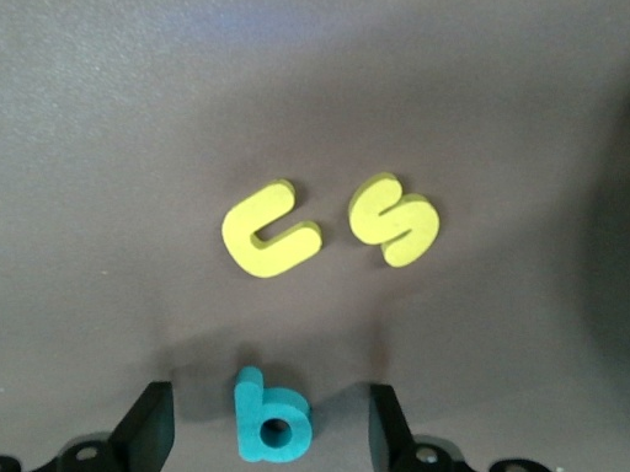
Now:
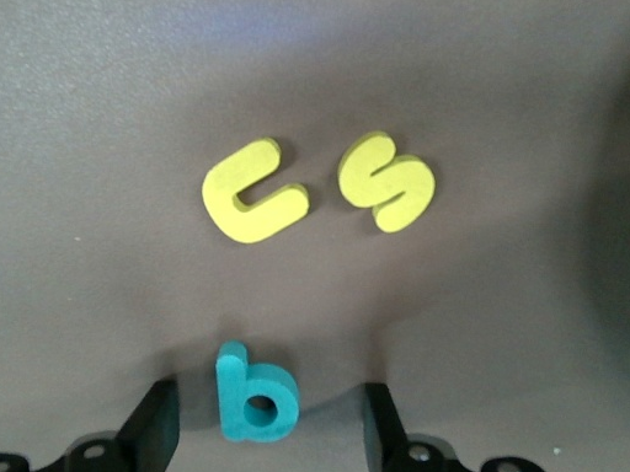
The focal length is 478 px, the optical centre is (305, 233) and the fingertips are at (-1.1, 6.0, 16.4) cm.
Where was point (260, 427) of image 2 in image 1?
[275, 448]
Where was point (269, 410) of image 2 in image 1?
[284, 432]
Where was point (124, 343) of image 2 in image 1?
[138, 357]
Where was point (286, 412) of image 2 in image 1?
[300, 434]
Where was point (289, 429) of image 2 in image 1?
[303, 450]
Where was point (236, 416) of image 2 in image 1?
[253, 437]
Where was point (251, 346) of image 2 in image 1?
[266, 368]
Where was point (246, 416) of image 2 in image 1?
[262, 437]
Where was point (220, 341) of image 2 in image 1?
[237, 364]
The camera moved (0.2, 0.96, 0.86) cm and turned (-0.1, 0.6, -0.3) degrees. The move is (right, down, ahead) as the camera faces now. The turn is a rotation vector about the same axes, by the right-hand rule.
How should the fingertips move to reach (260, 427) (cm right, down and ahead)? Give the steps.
In image 1: (275, 448)
Lens distortion: small
With the camera's turn undone = (275, 448) rotated by (0.1, -0.6, 0.3) degrees = (269, 447)
Shift in y = 447 − 427 = 20 px
Pixels from centre = 447 − 233 = 214 px
Depth = (focal length × move down − pixels from centre × move ahead) ÷ shift = (478 × 0.96 − 214 × 0.86) ÷ 20 = (458.88 − 184.04) ÷ 20 = 274.84 ÷ 20 = 13.7 cm
Right of the camera = (x − centre x) × depth ÷ focal length = (260 − 305) × 13.7 ÷ 478 = -1.3 cm
Down from the camera = (y − centre y) × depth ÷ focal length = (427 − 233) × 13.7 ÷ 478 = 5.6 cm
Offset = (right, down, depth) − fingertips = (-1.3, 5.6, 13.7) − (-1.1, 6.0, 16.4) = (-0.2, -0.4, -2.7) cm
Is that point where the fingertips would close? maybe
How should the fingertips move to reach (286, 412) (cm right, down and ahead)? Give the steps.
In image 1: (300, 434)
Lens distortion: small
With the camera's turn undone = (300, 434) rotated by (0.1, -0.6, 0.3) degrees = (294, 433)
Shift in y = 433 − 412 = 21 px
Pixels from centre = 433 − 233 = 200 px
Depth = (focal length × move down − pixels from centre × move ahead) ÷ shift = (478 × 0.96 − 200 × 0.86) ÷ 21 = (458.88 − 172) ÷ 21 = 286.88 ÷ 21 = 13.7 cm
Right of the camera = (x − centre x) × depth ÷ focal length = (286 − 305) × 13.7 ÷ 478 = -0.5 cm
Down from the camera = (y − centre y) × depth ÷ focal length = (412 − 233) × 13.7 ÷ 478 = 5.1 cm
Offset = (right, down, depth) − fingertips = (-0.5, 5.1, 13.7) − (-1.1, 6.0, 16.4) = (0.6, -0.9, -2.7) cm
Is that point where the fingertips would close? maybe
